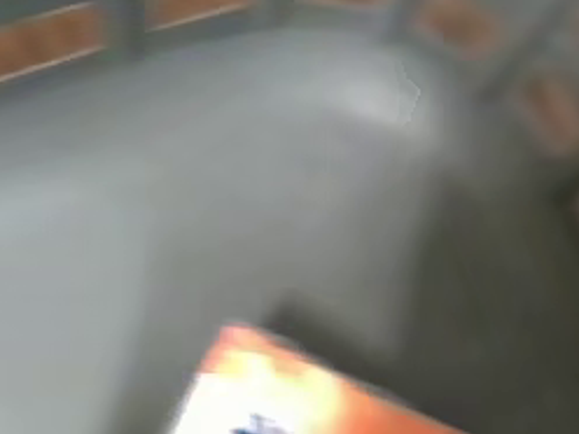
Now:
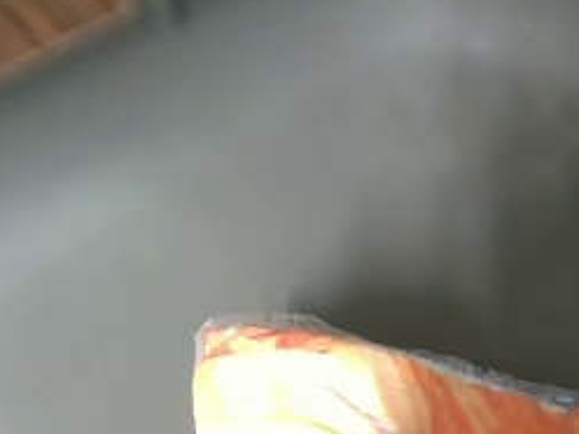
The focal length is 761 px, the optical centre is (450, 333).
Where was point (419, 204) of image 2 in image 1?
[302, 230]
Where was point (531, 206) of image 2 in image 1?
[388, 243]
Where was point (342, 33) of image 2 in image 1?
[259, 89]
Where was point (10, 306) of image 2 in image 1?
out of view
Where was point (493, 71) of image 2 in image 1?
[374, 135]
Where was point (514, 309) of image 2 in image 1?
[365, 319]
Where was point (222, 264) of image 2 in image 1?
[143, 256]
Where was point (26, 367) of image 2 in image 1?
out of view
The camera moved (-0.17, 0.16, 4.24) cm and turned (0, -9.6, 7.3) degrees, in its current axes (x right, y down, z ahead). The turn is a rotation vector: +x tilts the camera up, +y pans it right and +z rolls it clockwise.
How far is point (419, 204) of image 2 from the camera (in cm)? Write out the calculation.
Same point in image 1: (302, 230)
Lens distortion: small
Corrected for the turn = (302, 230) rotated by (0, 9.6, -7.3) degrees = (419, 243)
Disparity in y = 243 - 204 = 39 px
Pixels from centre = 243 - 333 = -90 px
Depth = (focal length * move down - pixels from centre * move ahead) / disparity = (761 * 0.16 - (-90) * 4.24) / 39 = (121.76 - (-381.6)) / 39 = 503.36 / 39 = 12.9 cm
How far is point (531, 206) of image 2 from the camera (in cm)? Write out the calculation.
Same point in image 1: (388, 243)
Lens distortion: small
Corrected for the turn = (388, 243) rotated by (0, 9.6, -7.3) degrees = (505, 244)
Disparity in y = 244 - 206 = 38 px
Pixels from centre = 244 - 333 = -89 px
Depth = (focal length * move down - pixels from centre * move ahead) / disparity = (761 * 0.16 - (-89) * 4.24) / 38 = (121.76 - (-377.36)) / 38 = 499.12 / 38 = 13.1 cm
